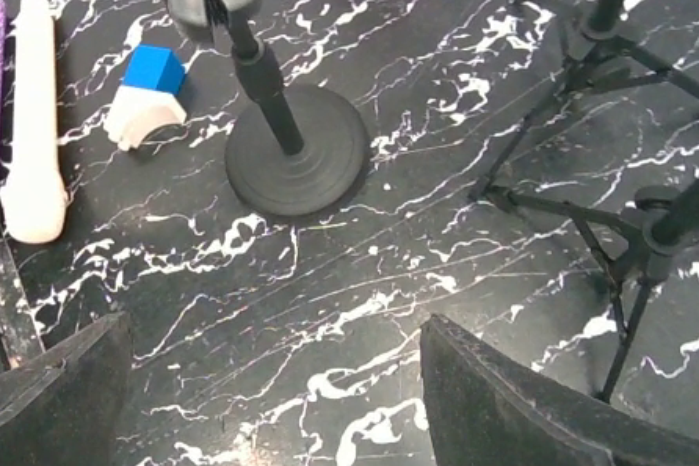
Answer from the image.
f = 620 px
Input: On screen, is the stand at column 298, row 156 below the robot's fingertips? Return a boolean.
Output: False
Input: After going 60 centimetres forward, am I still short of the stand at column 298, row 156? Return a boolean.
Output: False
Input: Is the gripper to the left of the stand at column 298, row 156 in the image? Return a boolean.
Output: True
